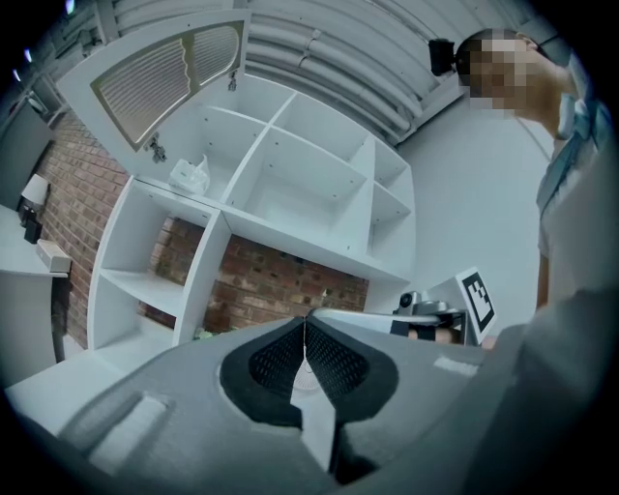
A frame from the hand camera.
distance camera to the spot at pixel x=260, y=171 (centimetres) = 57.0
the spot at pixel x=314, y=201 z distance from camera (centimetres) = 67.8
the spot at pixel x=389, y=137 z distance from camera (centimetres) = 120.5
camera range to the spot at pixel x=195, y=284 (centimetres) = 28.2
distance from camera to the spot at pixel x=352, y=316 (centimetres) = 10.1
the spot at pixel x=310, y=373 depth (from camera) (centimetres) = 40.2
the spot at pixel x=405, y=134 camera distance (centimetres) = 95.3
